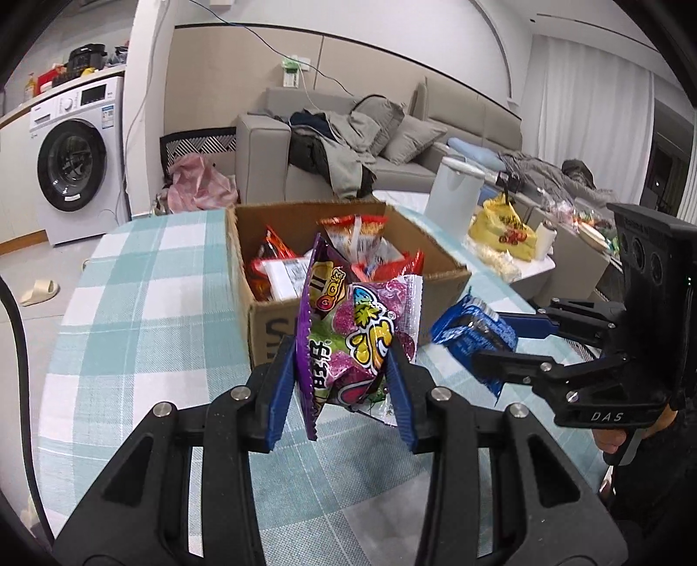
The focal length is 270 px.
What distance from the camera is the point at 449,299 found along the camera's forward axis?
12.00 inches

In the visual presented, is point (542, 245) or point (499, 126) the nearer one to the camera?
point (542, 245)

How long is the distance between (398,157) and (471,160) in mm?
964

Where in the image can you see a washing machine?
(79,161)

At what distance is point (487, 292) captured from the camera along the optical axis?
1.644ft

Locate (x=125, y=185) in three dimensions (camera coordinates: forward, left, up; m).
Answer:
(1.321, 1.483, 0.598)

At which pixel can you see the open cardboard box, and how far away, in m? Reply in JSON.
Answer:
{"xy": [440, 279], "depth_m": 0.270}

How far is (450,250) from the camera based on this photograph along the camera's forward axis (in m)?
0.598

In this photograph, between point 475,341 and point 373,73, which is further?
point 373,73

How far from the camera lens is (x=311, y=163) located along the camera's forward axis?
1.666 m

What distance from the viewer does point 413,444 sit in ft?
0.210

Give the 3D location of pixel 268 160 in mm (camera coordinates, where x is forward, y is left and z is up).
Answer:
(1531, 452, 702)

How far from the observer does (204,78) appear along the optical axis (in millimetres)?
1759

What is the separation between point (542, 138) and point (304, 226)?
4421 millimetres

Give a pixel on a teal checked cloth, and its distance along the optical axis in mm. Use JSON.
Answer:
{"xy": [144, 322], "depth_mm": 296}

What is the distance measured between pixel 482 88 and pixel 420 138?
2.073 m

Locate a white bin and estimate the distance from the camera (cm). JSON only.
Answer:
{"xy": [453, 192], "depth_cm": 84.5}

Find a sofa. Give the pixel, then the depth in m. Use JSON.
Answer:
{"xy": [400, 175], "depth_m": 1.916}

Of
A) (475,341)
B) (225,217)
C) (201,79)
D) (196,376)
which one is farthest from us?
(201,79)

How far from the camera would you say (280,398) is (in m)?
0.079

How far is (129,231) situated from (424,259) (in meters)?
0.613

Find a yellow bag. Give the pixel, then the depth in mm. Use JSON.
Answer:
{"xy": [505, 227], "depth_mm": 929}

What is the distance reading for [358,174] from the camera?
1.742 metres
